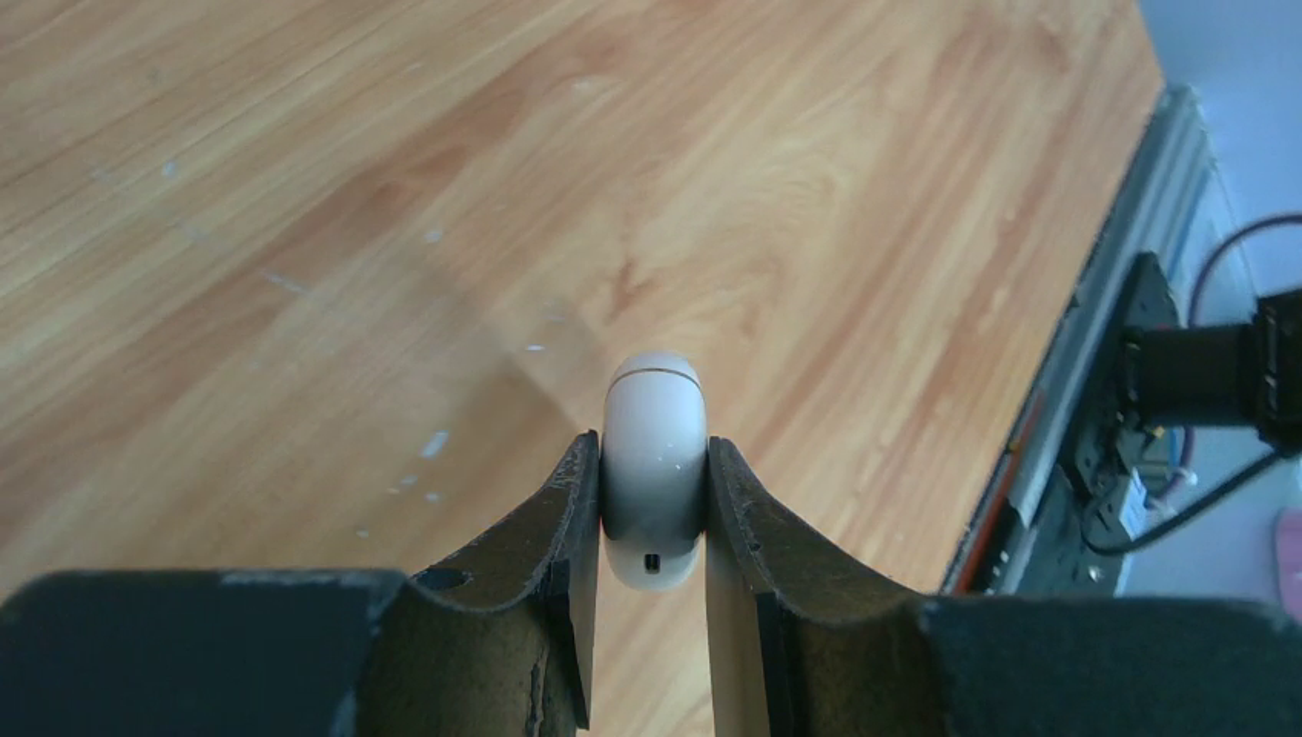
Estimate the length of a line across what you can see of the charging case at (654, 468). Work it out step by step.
True size: about 5.0 cm
Edges: (654, 352), (654, 590)
Size in the image = 590 - 352 = 238 px
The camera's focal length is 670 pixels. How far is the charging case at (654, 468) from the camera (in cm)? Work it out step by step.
Distance = focal length * true size / size in the image = 670 * 5.0 / 238 = 14.1 cm
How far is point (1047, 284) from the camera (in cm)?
38.1
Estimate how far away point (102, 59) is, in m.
0.136
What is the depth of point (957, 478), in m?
0.313
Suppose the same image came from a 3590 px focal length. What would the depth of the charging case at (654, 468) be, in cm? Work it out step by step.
Distance = focal length * true size / size in the image = 3590 * 5.0 / 238 = 75.4 cm
